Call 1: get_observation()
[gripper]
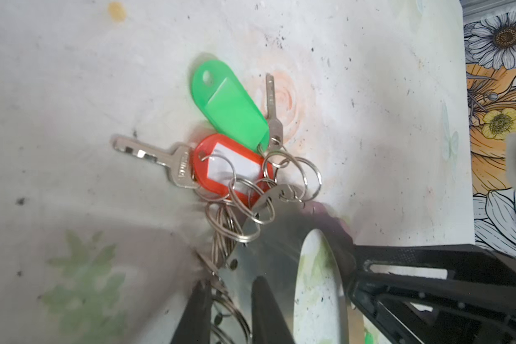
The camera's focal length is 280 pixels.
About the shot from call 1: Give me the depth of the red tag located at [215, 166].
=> 11.3 cm
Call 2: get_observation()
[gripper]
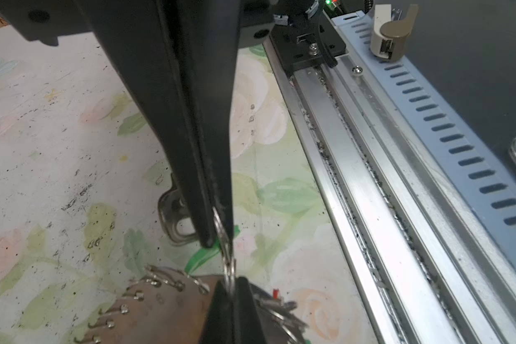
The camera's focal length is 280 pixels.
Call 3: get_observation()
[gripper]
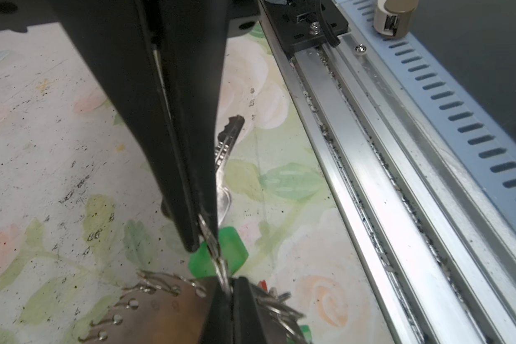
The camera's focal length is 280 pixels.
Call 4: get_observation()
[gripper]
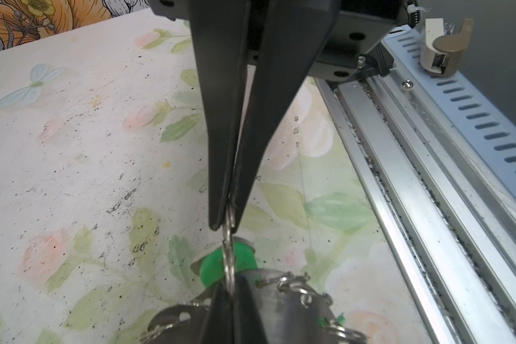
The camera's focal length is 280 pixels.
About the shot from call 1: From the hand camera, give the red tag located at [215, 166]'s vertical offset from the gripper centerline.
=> up by 2.7 cm
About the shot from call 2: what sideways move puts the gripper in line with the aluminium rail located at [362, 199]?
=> right by 10.0 cm
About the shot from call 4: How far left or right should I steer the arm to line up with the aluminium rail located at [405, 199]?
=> right by 13.3 cm
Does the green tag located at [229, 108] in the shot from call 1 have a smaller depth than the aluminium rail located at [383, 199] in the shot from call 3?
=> yes
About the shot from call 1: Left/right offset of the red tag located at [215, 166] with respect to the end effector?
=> left by 0.6 cm
